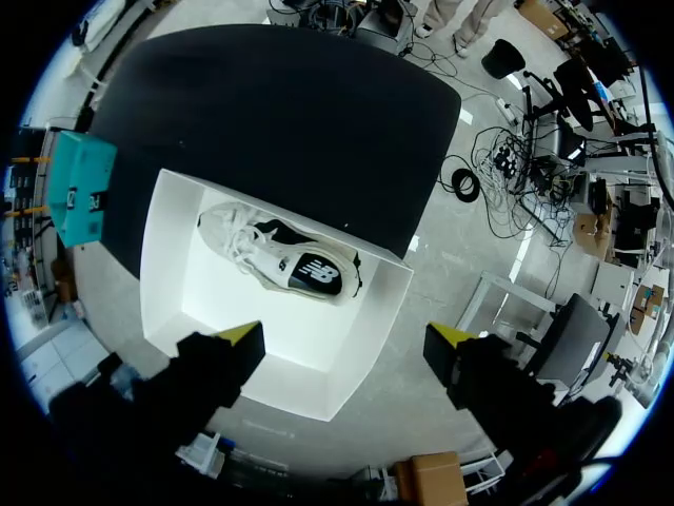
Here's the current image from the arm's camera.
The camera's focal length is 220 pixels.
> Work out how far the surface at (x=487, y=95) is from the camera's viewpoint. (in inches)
The depth is 39.9 in.
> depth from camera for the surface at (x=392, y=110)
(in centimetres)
Roughly 35.3 cm.
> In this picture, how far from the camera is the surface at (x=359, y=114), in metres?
The depth is 0.353 m.
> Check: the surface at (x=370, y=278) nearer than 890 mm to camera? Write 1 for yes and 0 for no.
1
